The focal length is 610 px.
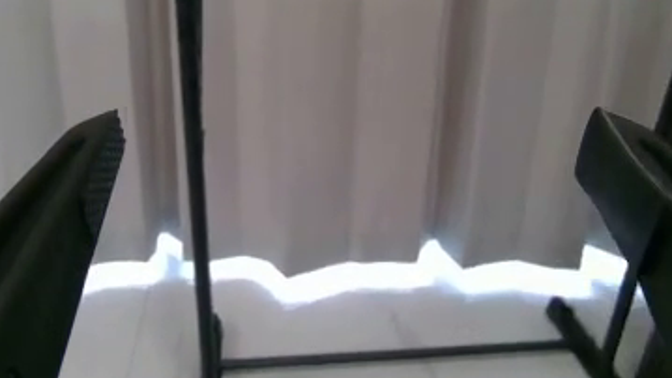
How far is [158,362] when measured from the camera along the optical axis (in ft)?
3.620

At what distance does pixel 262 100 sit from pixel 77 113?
1.141 ft

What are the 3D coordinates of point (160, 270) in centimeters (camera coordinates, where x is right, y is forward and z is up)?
(-37.9, 130.6, -17.4)

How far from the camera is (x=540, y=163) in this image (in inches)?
51.36

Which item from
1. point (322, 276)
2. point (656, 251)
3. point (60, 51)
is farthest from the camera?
point (322, 276)

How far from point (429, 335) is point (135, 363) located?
560 millimetres

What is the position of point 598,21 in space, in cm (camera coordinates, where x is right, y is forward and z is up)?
(50.1, 118.0, 32.3)

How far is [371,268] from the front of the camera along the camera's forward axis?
4.498 feet

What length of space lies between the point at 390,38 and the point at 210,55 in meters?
0.339

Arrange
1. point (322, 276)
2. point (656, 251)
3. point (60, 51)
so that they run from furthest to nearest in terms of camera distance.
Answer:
point (322, 276) → point (60, 51) → point (656, 251)

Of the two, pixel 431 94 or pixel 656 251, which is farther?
pixel 431 94

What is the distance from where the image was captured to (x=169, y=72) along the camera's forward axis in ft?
3.702

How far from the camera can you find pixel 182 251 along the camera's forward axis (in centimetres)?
130.7

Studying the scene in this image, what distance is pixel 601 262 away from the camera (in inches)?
56.59

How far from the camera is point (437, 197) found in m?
1.337

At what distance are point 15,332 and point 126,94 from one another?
104.7 centimetres

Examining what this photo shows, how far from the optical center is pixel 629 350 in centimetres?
119.2

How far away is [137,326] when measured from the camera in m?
1.167

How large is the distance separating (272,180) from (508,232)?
53.6 cm

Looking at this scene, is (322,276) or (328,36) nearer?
(328,36)

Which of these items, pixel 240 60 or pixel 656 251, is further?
pixel 240 60

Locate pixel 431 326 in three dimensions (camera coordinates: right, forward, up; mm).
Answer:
(188, 1260, -274)

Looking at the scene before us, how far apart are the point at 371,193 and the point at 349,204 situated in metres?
0.052
